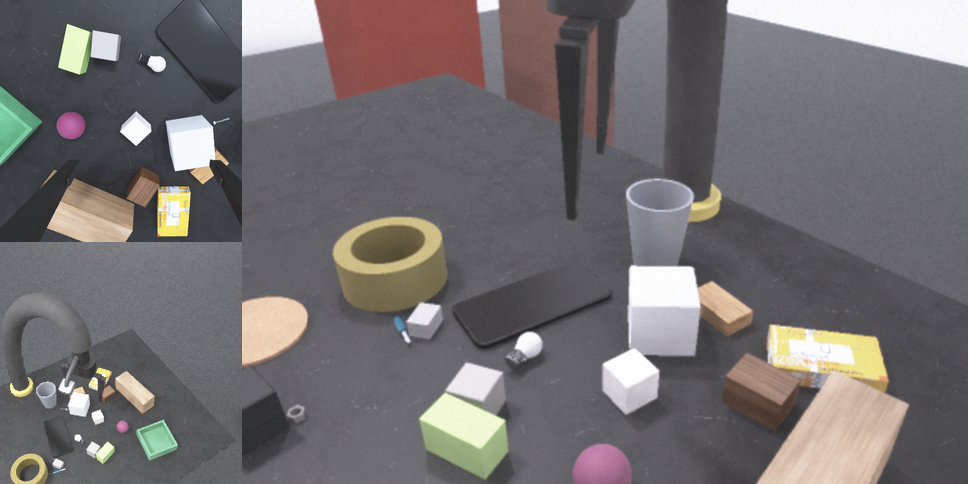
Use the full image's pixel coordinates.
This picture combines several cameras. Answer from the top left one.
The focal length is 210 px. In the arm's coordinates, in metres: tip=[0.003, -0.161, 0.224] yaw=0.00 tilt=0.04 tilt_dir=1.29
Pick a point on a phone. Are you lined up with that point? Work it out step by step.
Phone: at (204, 49)
Where the gripper would land: (144, 102)
Error right in the image ≈ 0.090 m
Error up in the image ≈ 0.082 m
Image right, in the arm's axes = (cos(yaw), sin(yaw)) = (cos(0.00), sin(0.00)) = (1.000, 0.000)
Image up, in the arm's axes = (-sin(yaw), cos(yaw)) = (0.000, 1.000)
Move = error right × image right + error up × image up = 0.090 × (1.000, 0.000) + 0.082 × (0.000, 1.000) = (0.090, 0.082) m
New position = tip + move = (0.003, -0.161) + (0.090, 0.082) = (0.093, -0.079) m
Distance to move = √(0.090² + 0.082²) = 0.122 m
Lined up (within 0.02 m)? 0.122 ≥ 0.02, so no
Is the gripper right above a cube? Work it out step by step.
Cube: at (136, 129)
Where the gripper would land: (144, 102)
Error right in the image ≈ -0.012 m
Error up in the image ≈ -0.035 m
Image right, in the arm's axes = (cos(yaw), sin(yaw)) = (cos(0.00), sin(0.00)) = (1.000, 0.000)
Image up, in the arm's axes = (-sin(yaw), cos(yaw)) = (0.000, 1.000)
Move = error right × image right + error up × image up = -0.012 × (1.000, 0.000) + (-0.035) × (0.000, 1.000) = (-0.012, -0.035) m
New position = tip + move = (0.003, -0.161) + (-0.012, -0.035) = (-0.009, -0.196) m
Distance to move = √((-0.012)² + (-0.035)²) = 0.037 m
Lined up (within 0.02 m)? 0.037 ≥ 0.02, so no
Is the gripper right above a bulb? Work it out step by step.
Bulb: at (154, 62)
Where the gripper would land: (144, 102)
Error right in the image ≈ 0.015 m
Error up in the image ≈ 0.063 m
Image right, in the arm's axes = (cos(yaw), sin(yaw)) = (cos(0.00), sin(0.00)) = (1.000, 0.000)
Image up, in the arm's axes = (-sin(yaw), cos(yaw)) = (0.000, 1.000)
Move = error right × image right + error up × image up = 0.015 × (1.000, 0.000) + 0.063 × (0.000, 1.000) = (0.015, 0.063) m
New position = tip + move = (0.003, -0.161) + (0.015, 0.063) = (0.018, -0.098) m
Distance to move = √(0.015² + 0.063²) = 0.065 m
Lined up (within 0.02 m)? 0.065 ≥ 0.02, so no
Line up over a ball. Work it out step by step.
Ball: at (71, 125)
Where the gripper would land: (144, 102)
Error right in the image ≈ -0.108 m
Error up in the image ≈ -0.026 m
Image right, in the arm's axes = (cos(yaw), sin(yaw)) = (cos(0.00), sin(0.00)) = (1.000, 0.000)
Image up, in the arm's axes = (-sin(yaw), cos(yaw)) = (0.000, 1.000)
Move = error right × image right + error up × image up = -0.108 × (1.000, 0.000) + (-0.026) × (0.000, 1.000) = (-0.108, -0.026) m
New position = tip + move = (0.003, -0.161) + (-0.108, -0.026) = (-0.105, -0.187) m
Distance to move = √((-0.108)² + (-0.026)²) = 0.111 m
Lined up to begin with (within 0.02 m)? 0.111 ≥ 0.02, so no
